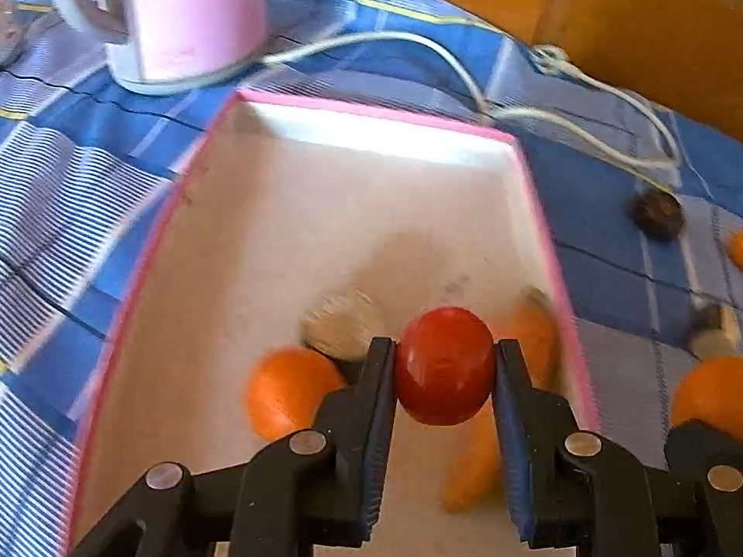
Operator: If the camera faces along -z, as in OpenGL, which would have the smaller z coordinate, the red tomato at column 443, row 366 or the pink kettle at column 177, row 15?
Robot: The pink kettle
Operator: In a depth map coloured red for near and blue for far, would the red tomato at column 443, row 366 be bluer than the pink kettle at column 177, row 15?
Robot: No
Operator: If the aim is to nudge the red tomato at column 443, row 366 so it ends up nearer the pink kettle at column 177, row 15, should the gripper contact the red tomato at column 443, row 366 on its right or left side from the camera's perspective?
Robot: Right
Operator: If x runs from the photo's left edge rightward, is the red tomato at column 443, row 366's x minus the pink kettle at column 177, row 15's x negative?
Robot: No
